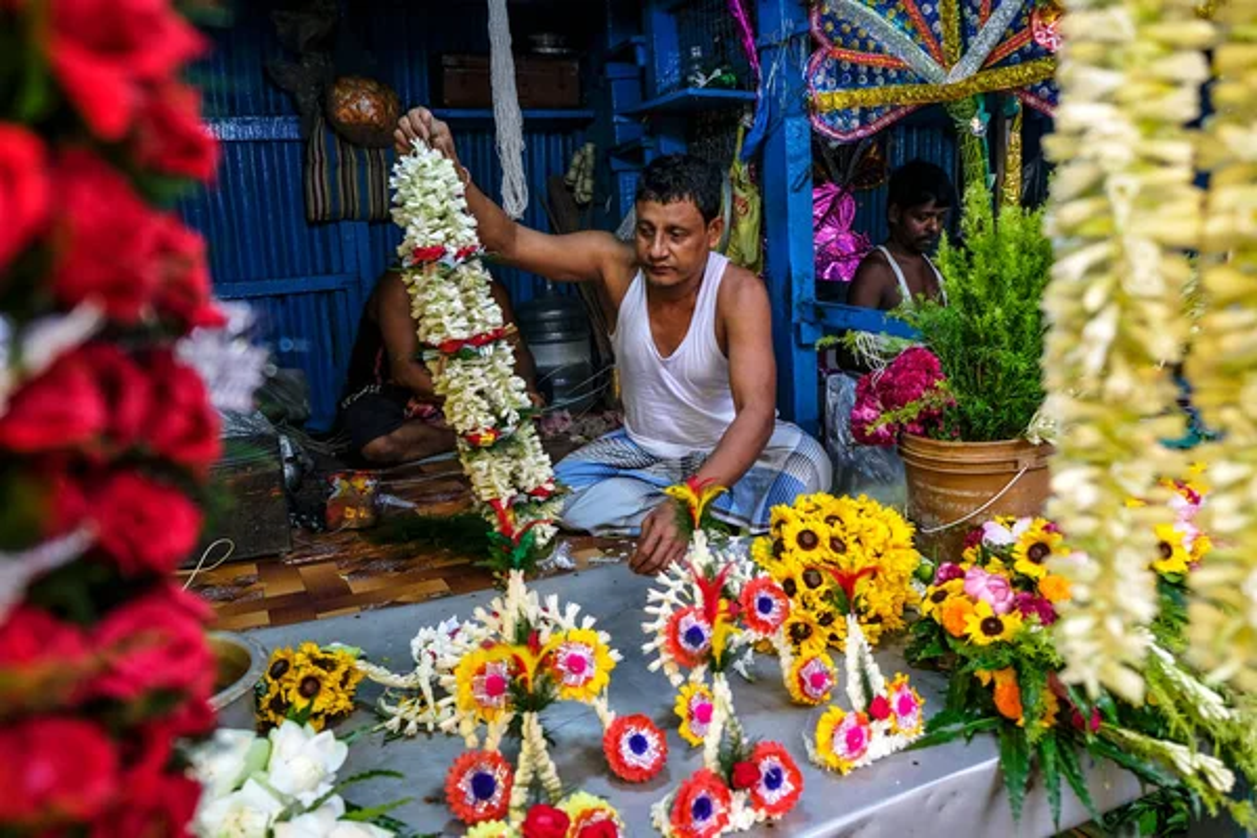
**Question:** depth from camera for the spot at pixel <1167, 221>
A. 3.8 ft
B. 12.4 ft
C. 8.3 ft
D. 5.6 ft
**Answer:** A.

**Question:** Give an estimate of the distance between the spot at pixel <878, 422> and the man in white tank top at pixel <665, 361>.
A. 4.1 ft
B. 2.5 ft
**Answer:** B.

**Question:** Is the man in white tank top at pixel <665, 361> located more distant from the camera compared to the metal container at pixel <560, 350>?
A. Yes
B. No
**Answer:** B.

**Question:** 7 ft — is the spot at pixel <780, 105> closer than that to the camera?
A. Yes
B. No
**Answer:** B.

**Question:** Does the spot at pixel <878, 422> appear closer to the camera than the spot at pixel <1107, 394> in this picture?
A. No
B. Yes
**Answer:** A.

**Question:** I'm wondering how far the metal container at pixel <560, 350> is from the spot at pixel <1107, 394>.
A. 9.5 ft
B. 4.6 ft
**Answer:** A.

